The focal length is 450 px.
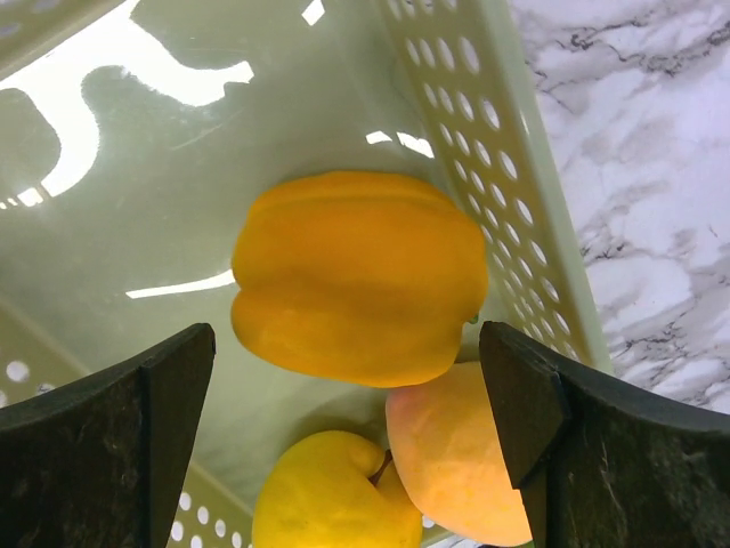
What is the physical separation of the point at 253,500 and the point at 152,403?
194 millimetres

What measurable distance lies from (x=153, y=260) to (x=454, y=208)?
0.411ft

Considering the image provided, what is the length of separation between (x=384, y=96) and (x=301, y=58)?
33 millimetres

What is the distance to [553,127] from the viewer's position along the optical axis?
0.187m

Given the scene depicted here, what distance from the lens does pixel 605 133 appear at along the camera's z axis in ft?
0.630

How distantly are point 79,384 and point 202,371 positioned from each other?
0.045m

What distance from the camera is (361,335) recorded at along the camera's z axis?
0.140 m

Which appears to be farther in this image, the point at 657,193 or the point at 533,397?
the point at 657,193

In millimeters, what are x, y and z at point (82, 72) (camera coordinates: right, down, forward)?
(-98, -70, 153)

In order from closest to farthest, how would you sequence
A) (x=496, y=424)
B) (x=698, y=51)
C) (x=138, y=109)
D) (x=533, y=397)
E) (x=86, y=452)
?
(x=86, y=452)
(x=533, y=397)
(x=496, y=424)
(x=138, y=109)
(x=698, y=51)

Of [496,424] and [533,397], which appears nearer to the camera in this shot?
[533,397]

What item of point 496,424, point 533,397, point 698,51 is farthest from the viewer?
point 698,51

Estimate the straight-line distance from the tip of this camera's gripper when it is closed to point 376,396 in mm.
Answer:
103

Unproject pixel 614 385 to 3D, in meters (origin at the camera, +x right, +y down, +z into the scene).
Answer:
(0.050, 0.022, 0.091)

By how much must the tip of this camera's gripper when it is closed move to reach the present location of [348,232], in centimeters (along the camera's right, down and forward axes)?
(0.1, -3.2, -0.9)

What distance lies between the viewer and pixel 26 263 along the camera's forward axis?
180 mm

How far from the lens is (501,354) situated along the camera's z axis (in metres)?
0.128

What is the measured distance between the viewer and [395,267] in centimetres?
13.8

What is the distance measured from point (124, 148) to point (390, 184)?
0.100 metres

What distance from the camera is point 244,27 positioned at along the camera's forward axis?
0.154 m

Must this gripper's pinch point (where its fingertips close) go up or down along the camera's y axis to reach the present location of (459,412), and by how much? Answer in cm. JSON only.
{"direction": "down", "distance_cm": 3.9}

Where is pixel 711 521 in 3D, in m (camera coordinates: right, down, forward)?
(0.044, 0.031, 0.057)

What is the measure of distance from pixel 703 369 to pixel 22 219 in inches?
14.32

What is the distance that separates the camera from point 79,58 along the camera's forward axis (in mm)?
151

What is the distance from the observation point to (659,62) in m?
0.181

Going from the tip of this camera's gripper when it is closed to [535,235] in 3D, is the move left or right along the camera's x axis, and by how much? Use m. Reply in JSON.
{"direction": "right", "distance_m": 0.056}

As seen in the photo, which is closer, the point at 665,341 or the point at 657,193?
the point at 657,193
